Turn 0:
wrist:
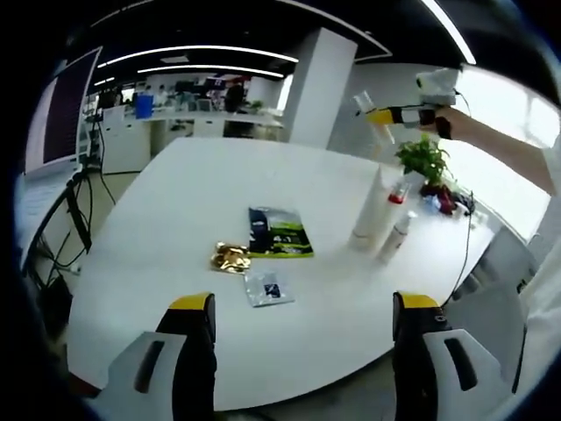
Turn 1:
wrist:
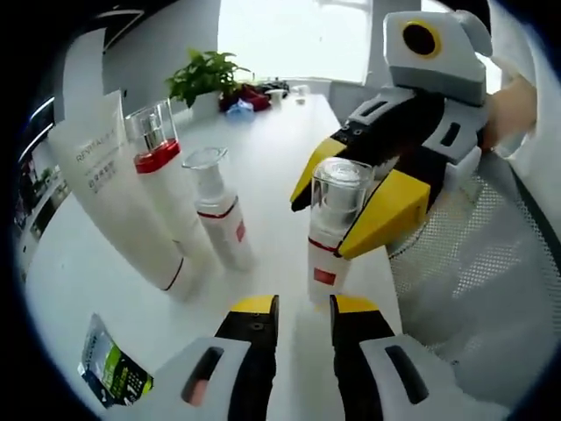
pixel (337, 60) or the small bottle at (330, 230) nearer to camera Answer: the small bottle at (330, 230)
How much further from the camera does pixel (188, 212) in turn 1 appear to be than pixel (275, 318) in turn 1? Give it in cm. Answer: 5.5 cm
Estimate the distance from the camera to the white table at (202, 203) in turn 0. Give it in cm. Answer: 38.9 cm
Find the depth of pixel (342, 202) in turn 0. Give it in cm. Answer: 56.6 cm
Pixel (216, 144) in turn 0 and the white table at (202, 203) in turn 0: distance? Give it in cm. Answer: 59.4 cm
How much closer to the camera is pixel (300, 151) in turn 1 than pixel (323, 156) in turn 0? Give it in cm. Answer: 68.0 cm
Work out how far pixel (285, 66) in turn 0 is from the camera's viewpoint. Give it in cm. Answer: 405.0 cm
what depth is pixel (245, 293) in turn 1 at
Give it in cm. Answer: 16.4 cm
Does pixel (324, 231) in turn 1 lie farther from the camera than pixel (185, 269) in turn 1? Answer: nope
